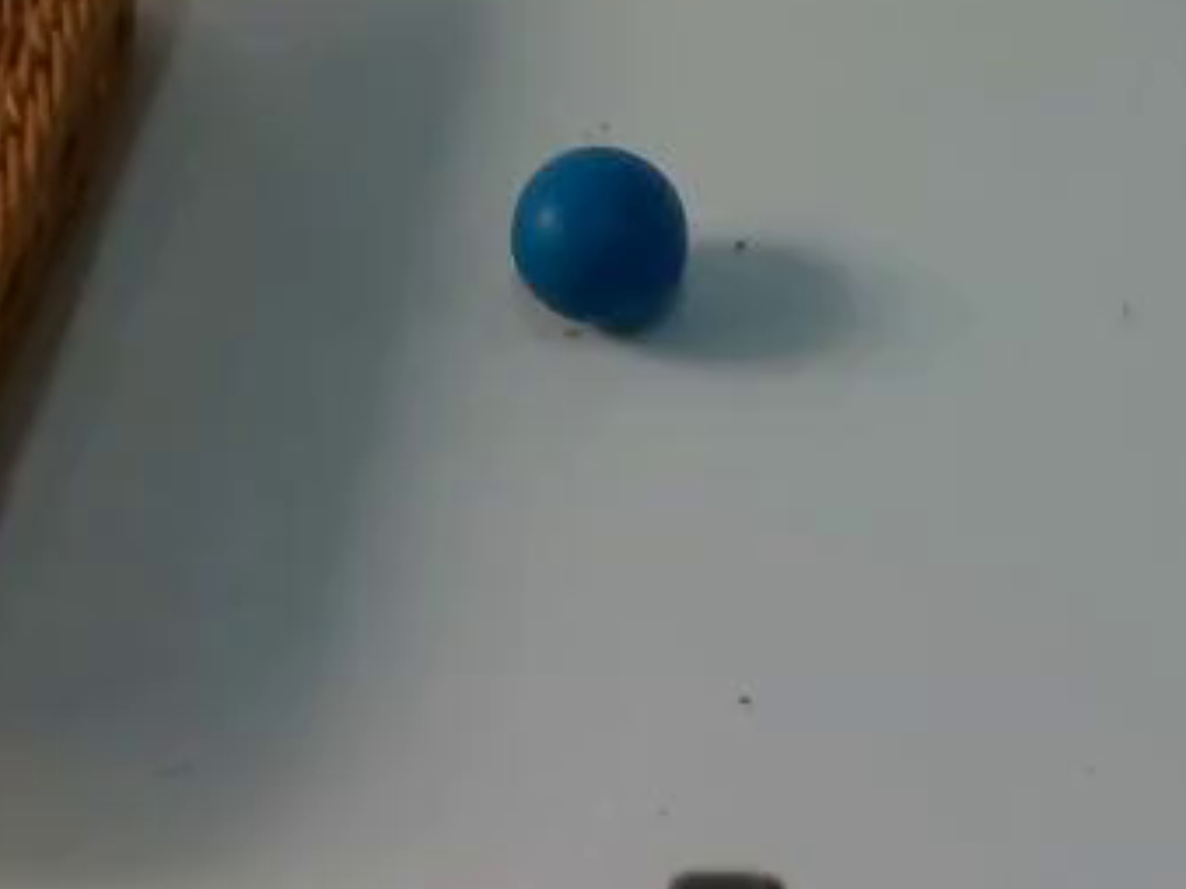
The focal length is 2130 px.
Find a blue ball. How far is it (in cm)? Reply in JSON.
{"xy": [603, 211], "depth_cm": 50.0}
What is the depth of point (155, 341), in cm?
53.2
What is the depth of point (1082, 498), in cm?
48.7
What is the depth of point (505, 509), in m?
0.491
